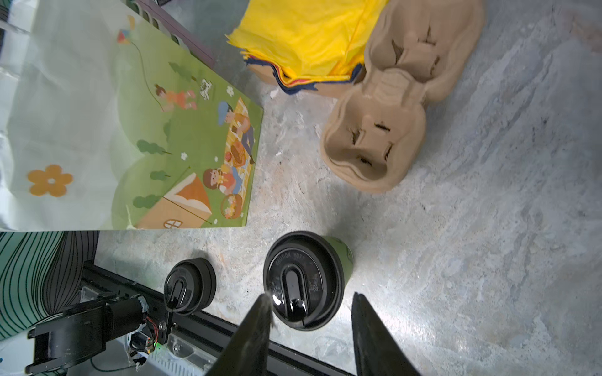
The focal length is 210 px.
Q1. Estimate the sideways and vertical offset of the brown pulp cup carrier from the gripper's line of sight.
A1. 14.1cm right and 12.5cm up to line up with the brown pulp cup carrier.

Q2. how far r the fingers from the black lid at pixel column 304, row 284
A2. Around 10.6cm, I'd say.

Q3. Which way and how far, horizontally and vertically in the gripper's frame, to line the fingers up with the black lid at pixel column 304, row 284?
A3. Aligning the claw with the black lid at pixel column 304, row 284 in the gripper's own frame takes 0.3cm left and 7.5cm down.

